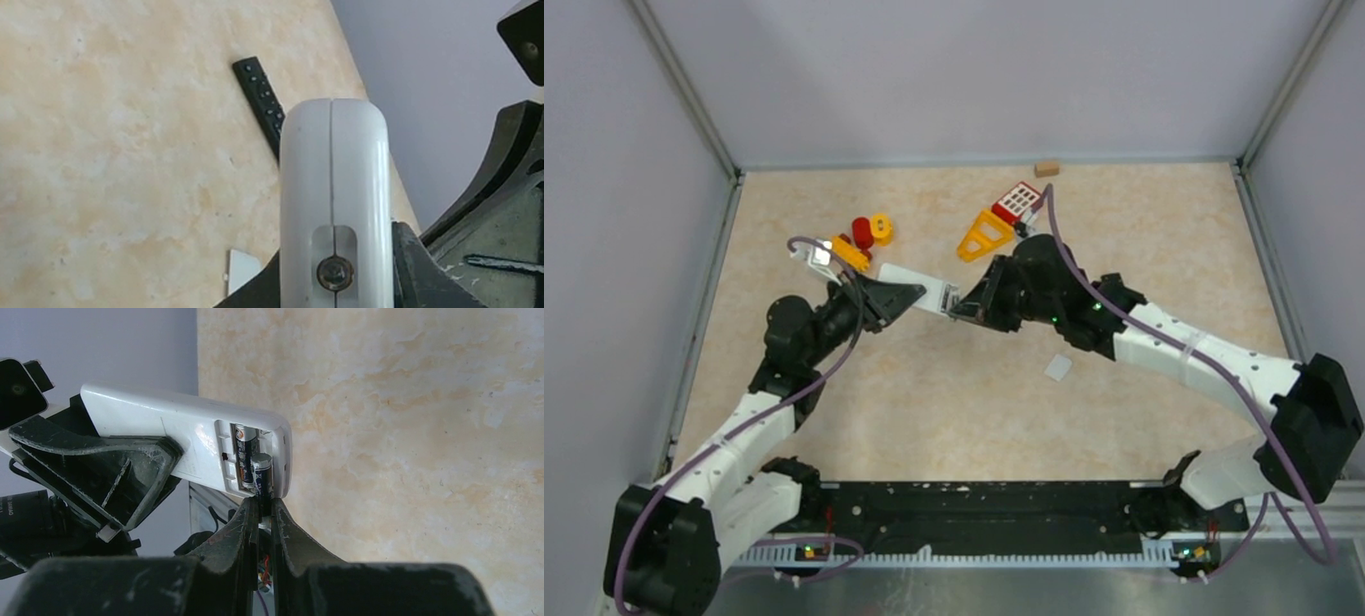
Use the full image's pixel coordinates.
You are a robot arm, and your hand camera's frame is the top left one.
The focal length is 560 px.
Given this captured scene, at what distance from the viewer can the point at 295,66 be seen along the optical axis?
672 mm

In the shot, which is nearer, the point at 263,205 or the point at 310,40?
the point at 263,205

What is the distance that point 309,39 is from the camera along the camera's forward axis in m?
0.733

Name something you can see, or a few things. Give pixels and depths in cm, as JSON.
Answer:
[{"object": "white remote", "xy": [337, 189], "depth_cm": 8.0}]

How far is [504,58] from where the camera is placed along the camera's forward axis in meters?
0.769

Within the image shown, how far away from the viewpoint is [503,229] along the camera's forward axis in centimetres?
19.9

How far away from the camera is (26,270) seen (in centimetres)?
32.7

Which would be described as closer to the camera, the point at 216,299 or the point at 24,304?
the point at 24,304

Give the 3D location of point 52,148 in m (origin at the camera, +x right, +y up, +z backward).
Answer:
(-0.134, 0.003, -0.368)

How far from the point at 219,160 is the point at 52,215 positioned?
0.559 feet

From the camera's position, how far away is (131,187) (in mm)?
407

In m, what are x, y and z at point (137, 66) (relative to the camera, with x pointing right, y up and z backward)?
(-0.102, 0.068, -0.456)

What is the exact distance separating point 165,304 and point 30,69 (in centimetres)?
17.6

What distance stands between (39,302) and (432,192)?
0.639 metres

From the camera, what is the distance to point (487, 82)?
78.4cm

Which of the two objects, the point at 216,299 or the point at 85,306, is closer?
the point at 85,306

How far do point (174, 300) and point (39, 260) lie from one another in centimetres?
10.0

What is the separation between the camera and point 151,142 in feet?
1.436
